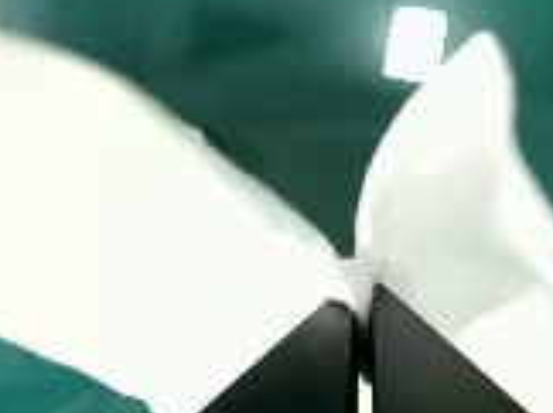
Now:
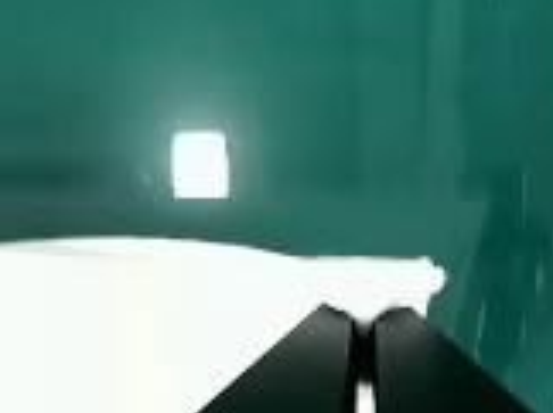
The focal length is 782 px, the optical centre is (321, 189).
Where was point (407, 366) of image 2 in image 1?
on the gripper
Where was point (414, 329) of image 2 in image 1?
on the gripper
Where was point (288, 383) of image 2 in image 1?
on the gripper
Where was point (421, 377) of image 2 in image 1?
on the gripper
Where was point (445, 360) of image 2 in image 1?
on the gripper
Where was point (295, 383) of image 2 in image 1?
on the gripper
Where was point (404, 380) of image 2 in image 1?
on the gripper
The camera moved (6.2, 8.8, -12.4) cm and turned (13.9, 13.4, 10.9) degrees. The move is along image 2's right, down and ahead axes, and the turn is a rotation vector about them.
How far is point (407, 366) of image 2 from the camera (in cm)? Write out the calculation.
Match in image 1: it moves with the camera, so can't triangulate
Depth by eye ≈ 12.6 cm
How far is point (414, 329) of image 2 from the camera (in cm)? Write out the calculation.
Match in image 1: it moves with the camera, so can't triangulate
Depth by eye ≈ 14.2 cm
